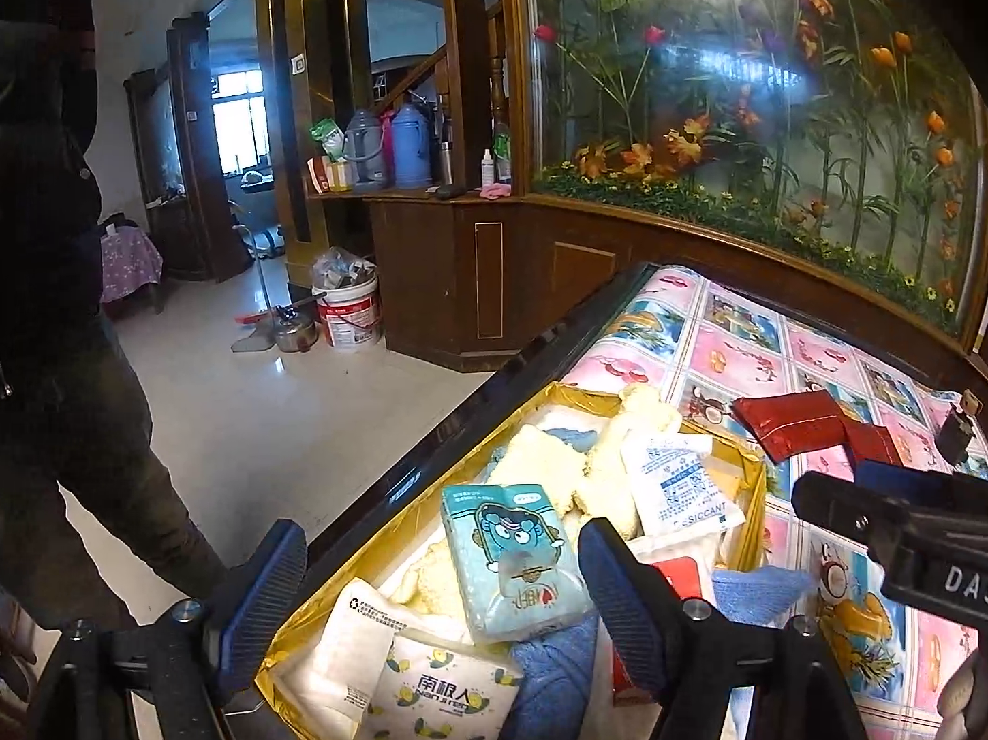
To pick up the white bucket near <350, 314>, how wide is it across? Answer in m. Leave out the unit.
0.282
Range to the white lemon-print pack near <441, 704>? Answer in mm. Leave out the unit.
131
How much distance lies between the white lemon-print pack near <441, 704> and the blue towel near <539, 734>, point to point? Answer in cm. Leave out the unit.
4.6
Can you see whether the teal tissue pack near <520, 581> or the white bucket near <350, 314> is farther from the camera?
white bucket
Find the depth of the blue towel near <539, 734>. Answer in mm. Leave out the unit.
132
